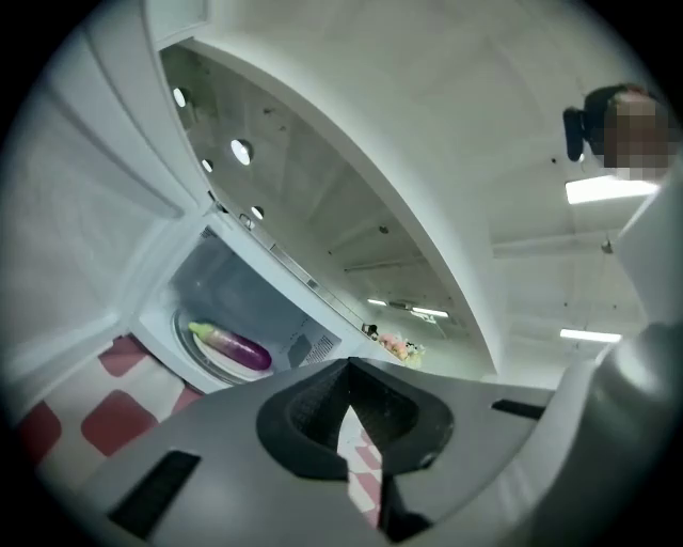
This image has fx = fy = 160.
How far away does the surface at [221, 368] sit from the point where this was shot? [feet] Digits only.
0.7
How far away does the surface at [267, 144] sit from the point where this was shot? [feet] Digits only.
9.4
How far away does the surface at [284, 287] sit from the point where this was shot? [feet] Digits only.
0.7
